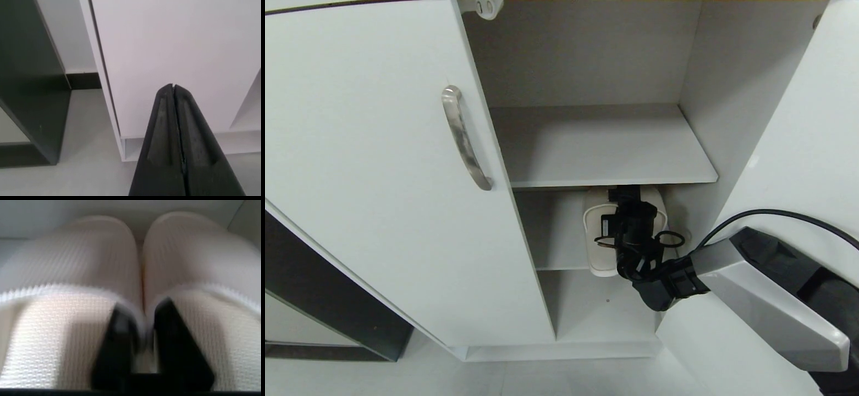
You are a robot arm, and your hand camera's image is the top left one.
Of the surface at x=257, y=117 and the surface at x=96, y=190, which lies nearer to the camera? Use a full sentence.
When the surface at x=257, y=117 and the surface at x=96, y=190 are compared by distance to the camera, the closer is the surface at x=257, y=117.
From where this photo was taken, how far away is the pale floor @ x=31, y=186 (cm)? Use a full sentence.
The camera's distance to the pale floor @ x=31, y=186 comes out to 60.2 centimeters.
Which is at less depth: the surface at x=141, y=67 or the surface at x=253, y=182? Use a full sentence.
In this photo, of the surface at x=141, y=67 and the surface at x=253, y=182, the one closer to the camera is the surface at x=141, y=67.
